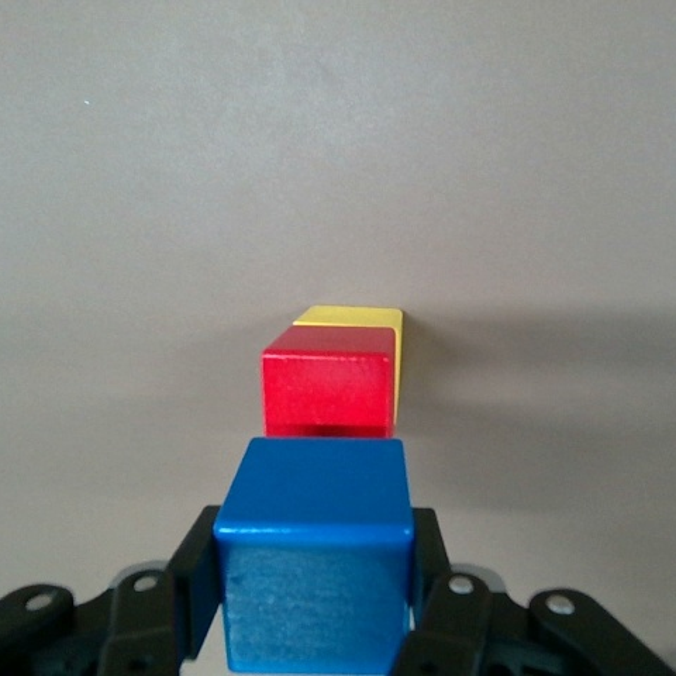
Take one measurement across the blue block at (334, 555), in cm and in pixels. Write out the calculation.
Actual size ≈ 4.8 cm
Edge pixels: (220, 555), (410, 555)
Size in the image = 410 − 220 = 190 px
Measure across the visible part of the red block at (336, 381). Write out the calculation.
Actual size ≈ 4.9 cm
Edge pixels: (262, 380), (393, 382)
Size in the image = √((393 − 262)² + (382 − 380)²) = 131 px
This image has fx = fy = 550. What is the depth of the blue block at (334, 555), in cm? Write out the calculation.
Depth = focal length × actual size / size in the image = 550 × 4.8 / 190 = 13.9 cm
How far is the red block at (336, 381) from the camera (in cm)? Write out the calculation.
Depth = focal length × actual size / size in the image = 550 × 4.9 / 131 = 20.6 cm
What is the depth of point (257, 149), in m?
0.281
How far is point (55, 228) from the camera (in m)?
0.304
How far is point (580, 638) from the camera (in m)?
0.097
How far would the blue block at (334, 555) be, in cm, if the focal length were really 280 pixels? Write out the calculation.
Depth = focal length × actual size / size in the image = 280 × 4.8 / 190 = 7.1 cm
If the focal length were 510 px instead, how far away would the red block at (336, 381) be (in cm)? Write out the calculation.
Depth = focal length × actual size / size in the image = 510 × 4.9 / 131 = 19.1 cm
